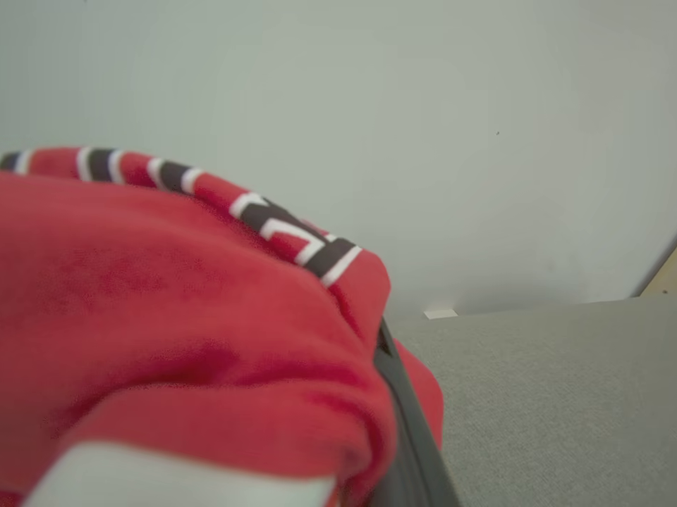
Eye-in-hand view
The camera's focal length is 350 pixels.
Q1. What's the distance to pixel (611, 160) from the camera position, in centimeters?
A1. 58.7 cm

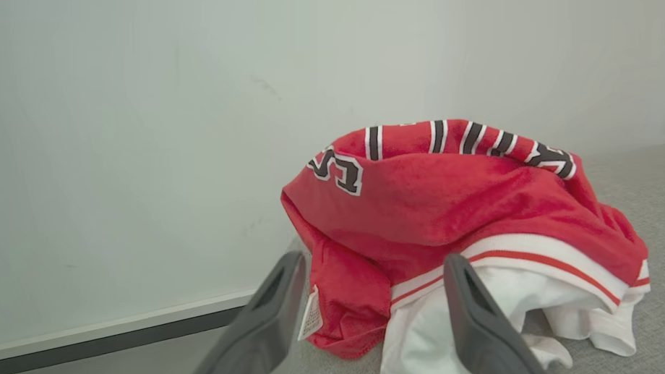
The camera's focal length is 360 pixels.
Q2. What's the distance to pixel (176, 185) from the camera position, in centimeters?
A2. 57.1 cm

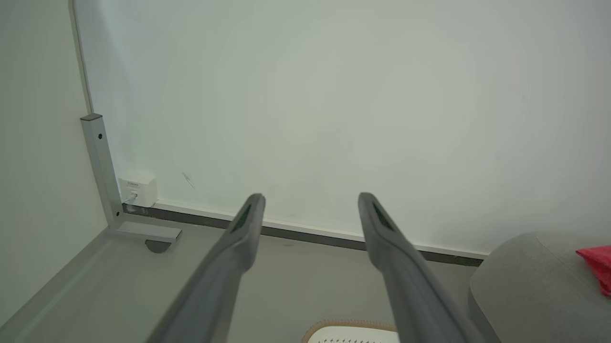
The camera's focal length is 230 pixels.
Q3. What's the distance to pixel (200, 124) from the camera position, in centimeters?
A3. 63.8 cm

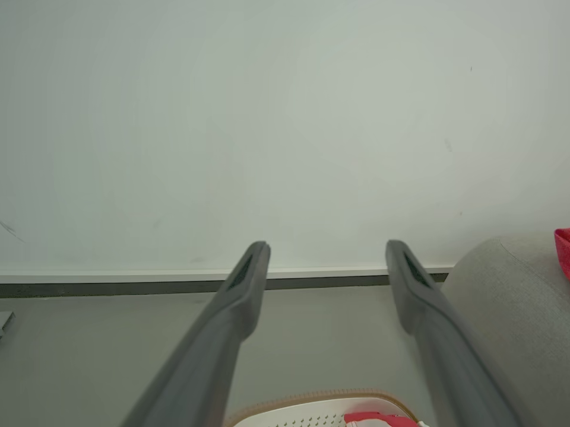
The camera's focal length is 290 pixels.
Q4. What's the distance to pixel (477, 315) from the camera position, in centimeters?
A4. 48.6 cm

